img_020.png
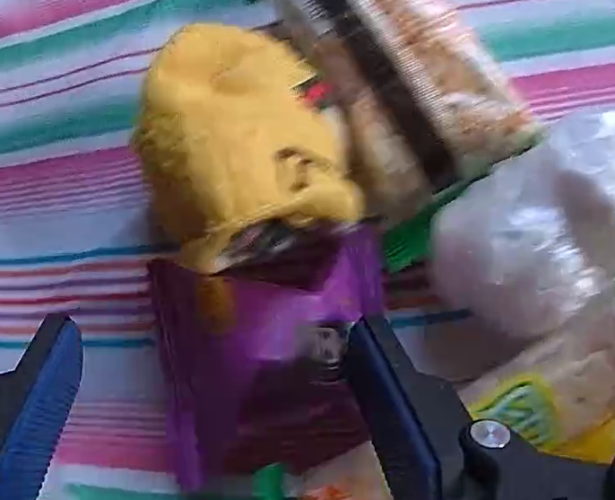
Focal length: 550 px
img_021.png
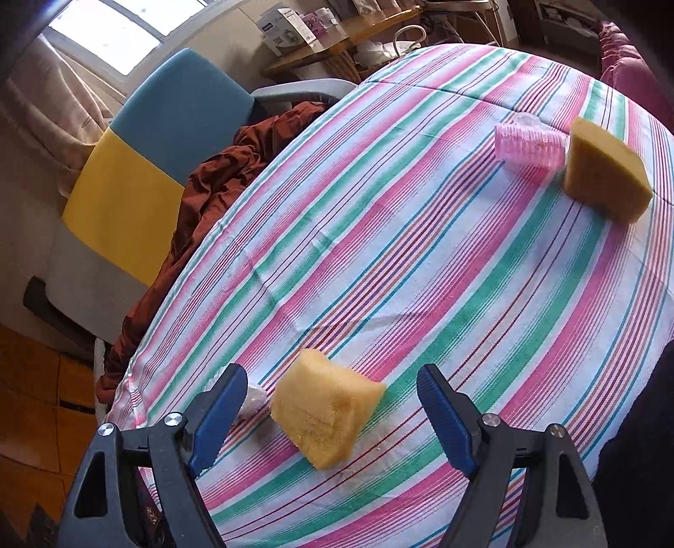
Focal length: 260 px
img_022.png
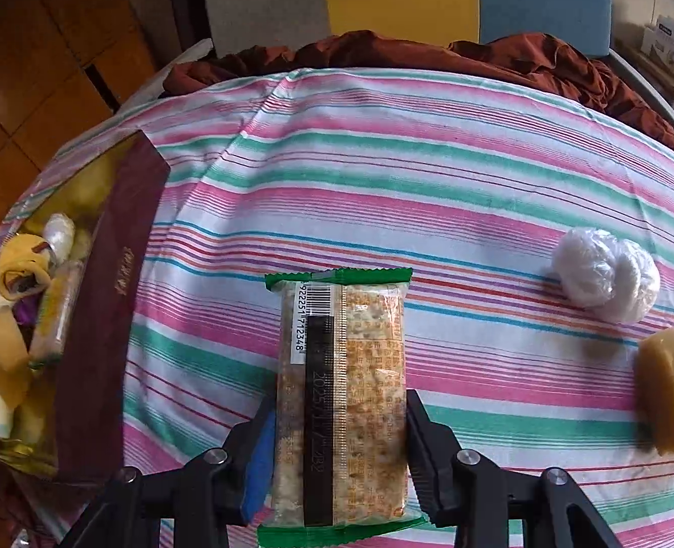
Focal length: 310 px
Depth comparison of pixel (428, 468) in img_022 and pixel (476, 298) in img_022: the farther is pixel (476, 298) in img_022.
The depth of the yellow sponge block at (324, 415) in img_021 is 136mm.
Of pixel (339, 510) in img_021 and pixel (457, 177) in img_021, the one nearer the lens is pixel (339, 510) in img_021.
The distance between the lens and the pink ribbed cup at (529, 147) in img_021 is 131mm.
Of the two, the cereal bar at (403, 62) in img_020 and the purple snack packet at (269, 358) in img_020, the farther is the cereal bar.
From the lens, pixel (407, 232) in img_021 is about 194mm away.
